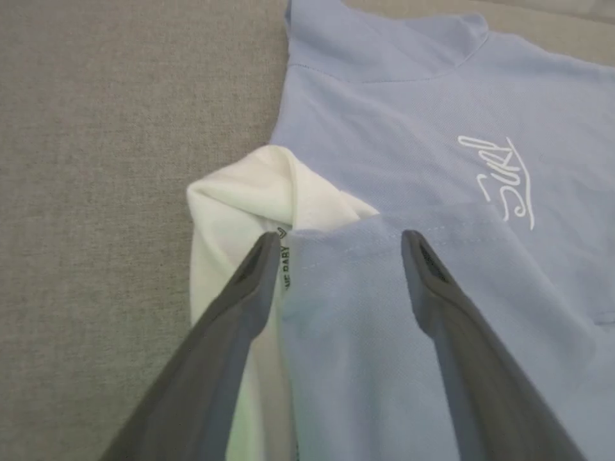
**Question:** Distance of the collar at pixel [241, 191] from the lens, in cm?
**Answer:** 13.1 cm.

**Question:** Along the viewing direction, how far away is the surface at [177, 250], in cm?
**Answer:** 14.9 cm.

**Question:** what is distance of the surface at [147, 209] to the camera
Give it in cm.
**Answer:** 15.4 cm.

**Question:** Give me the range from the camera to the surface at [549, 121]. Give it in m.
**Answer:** 0.200 m.

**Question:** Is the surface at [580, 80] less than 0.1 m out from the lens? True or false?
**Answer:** False.

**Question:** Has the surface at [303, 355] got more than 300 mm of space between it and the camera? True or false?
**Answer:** False.

